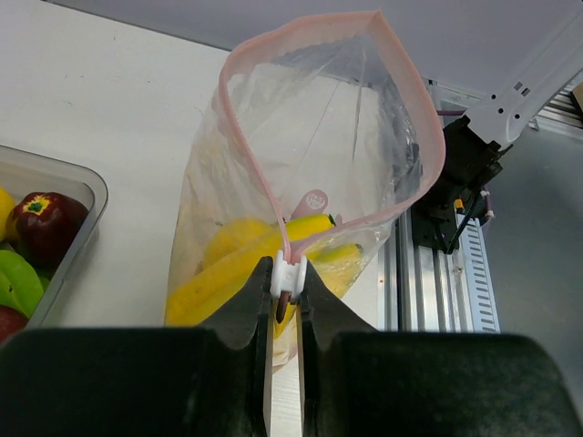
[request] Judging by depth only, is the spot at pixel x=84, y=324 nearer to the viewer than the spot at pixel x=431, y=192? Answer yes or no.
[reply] yes
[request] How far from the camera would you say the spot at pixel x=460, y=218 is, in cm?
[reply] 55.7
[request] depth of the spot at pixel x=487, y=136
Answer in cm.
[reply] 42.3
